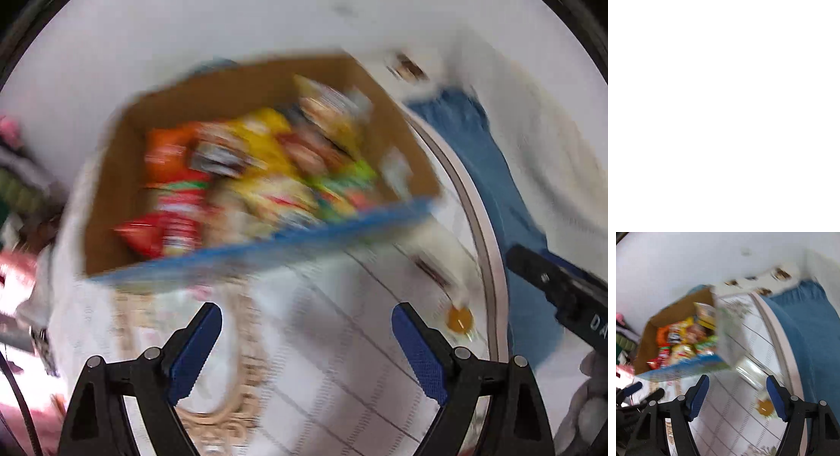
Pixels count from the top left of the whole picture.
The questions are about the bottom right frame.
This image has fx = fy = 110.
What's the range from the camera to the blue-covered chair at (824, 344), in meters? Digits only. 0.488
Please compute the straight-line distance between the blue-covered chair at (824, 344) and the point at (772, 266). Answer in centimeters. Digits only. 92.7
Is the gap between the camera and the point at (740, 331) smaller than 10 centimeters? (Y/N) N
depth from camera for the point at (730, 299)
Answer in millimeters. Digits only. 452
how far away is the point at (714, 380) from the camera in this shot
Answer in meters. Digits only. 0.275
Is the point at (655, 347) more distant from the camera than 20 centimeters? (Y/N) Y
